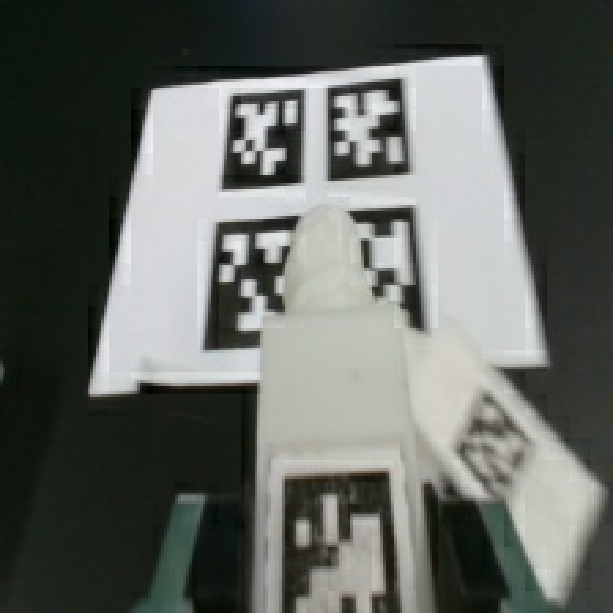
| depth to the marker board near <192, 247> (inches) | 9.2 |
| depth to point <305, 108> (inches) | 10.5 |
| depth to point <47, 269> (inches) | 9.3 |
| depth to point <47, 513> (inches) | 7.4 |
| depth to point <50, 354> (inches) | 8.5 |
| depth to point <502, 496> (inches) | 5.7 |
